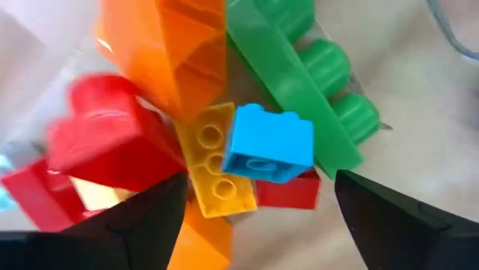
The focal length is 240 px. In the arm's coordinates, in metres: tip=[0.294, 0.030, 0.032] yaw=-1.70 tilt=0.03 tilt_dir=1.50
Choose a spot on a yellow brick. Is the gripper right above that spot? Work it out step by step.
Yellow brick: pixel (223, 190)
Going straight down, the gripper lands at: (263, 179)
Error right in the image ≈ -0.019 m
Error up in the image ≈ -0.012 m
Image right, in the arm's axes = (cos(yaw), sin(yaw)) = (cos(-1.70), sin(-1.70)) = (-0.129, -0.992)
Image up, in the arm's axes = (-sin(yaw), cos(yaw)) = (0.992, -0.129)
Move = error right · image right + error up · image up = -0.019 · (-0.129, -0.992) + (-0.012) · (0.992, -0.129) = (-0.009, 0.020) m
Target = tip + move = (0.294, 0.030) + (-0.009, 0.020) = (0.285, 0.050) m
Distance to move = √((-0.009)² + 0.020²) = 0.022 m
Lined up (within 0.02 m)? 0.022 ≥ 0.02, so no
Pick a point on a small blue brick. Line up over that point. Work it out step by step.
Small blue brick: pixel (268, 150)
Going straight down, the gripper lands at: (263, 179)
Error right in the image ≈ 0.000 m
Error up in the image ≈ 0.020 m
Image right, in the arm's axes = (cos(yaw), sin(yaw)) = (cos(-1.70), sin(-1.70)) = (-0.129, -0.992)
Image up, in the arm's axes = (-sin(yaw), cos(yaw)) = (0.992, -0.129)
Move = error right · image right + error up · image up = 0.000 · (-0.129, -0.992) + 0.020 · (0.992, -0.129) = (0.020, -0.003) m
Target = tip + move = (0.294, 0.030) + (0.020, -0.003) = (0.314, 0.027) m
Distance to move = √(0.020² + (-0.003)²) = 0.02022 m
Lined up before the move (within 0.02 m)? 0.02022 ≥ 0.02, so no
